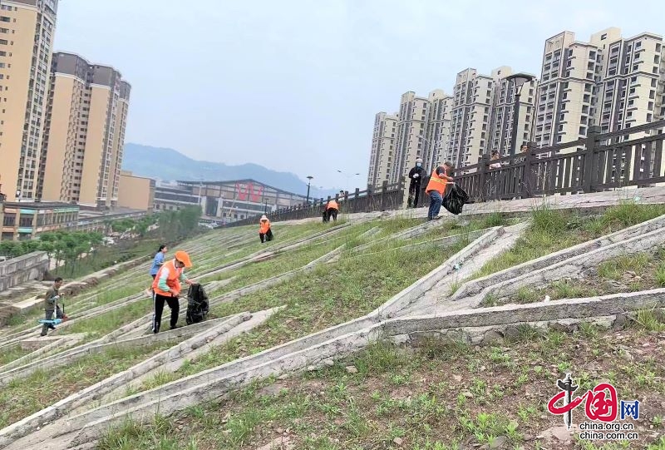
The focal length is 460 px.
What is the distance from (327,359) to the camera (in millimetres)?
4812

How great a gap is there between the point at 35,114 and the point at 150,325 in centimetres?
6540

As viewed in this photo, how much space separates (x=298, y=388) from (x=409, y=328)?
1292 millimetres

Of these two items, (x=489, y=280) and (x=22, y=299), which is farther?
(x=22, y=299)

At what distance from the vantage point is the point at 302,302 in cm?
710

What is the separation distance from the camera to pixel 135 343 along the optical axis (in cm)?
750

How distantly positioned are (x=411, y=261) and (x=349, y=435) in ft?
13.9

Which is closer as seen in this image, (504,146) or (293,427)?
(293,427)

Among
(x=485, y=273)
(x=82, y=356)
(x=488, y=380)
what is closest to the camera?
(x=488, y=380)

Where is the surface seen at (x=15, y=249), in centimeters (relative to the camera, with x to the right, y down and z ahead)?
(-2856, 225, 4166)

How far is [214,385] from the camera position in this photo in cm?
471

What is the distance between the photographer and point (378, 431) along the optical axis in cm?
360

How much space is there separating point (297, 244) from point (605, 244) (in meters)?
10.8

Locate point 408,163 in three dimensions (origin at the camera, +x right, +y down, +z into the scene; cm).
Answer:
(1256, -1016, 7638)

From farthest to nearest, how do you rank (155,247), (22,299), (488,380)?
(155,247) > (22,299) > (488,380)

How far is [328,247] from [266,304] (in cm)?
471

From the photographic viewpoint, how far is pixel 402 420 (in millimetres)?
3650

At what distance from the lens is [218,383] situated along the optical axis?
4.72m

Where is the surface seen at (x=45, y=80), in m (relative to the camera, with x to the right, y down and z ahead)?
(-39.31, -19.80, 63.31)

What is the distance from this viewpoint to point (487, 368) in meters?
4.05

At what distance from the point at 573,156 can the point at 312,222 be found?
17.0m

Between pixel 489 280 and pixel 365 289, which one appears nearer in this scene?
pixel 489 280

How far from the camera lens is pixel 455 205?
10.2 m
